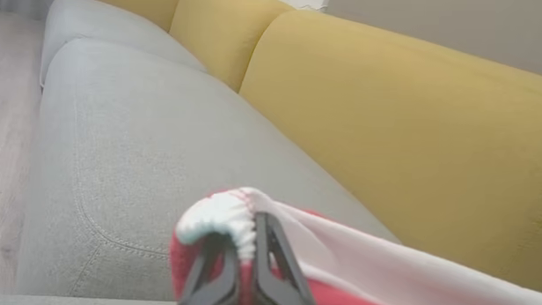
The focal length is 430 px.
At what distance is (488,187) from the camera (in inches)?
27.16

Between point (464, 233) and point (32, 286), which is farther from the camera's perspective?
point (464, 233)

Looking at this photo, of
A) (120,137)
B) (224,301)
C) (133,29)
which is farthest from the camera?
(133,29)

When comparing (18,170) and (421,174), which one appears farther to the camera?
(18,170)

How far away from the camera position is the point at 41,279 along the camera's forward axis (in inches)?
17.07

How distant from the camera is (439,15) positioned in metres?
1.296

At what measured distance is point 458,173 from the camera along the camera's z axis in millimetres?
736

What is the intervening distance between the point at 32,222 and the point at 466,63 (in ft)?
2.579

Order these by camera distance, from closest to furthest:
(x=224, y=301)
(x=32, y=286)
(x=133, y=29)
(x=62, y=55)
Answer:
(x=224, y=301) → (x=32, y=286) → (x=62, y=55) → (x=133, y=29)

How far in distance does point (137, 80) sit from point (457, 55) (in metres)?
0.676

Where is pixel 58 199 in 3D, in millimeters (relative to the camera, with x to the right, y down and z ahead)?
(-255, 56, 496)

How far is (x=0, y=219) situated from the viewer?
2.919 ft

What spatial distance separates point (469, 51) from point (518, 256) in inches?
27.24

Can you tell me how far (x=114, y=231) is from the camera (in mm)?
440

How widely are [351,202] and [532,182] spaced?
0.934 ft

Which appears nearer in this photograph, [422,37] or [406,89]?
[406,89]

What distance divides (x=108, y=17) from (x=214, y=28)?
1.491ft

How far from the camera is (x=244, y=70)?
1610 mm

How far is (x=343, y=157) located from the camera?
98.8 cm

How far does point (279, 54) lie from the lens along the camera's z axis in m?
1.380

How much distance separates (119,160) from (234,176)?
0.543ft

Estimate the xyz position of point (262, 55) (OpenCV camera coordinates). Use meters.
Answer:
(-0.030, -0.323, 1.474)

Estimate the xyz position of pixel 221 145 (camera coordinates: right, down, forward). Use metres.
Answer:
(-0.087, -0.012, 0.751)
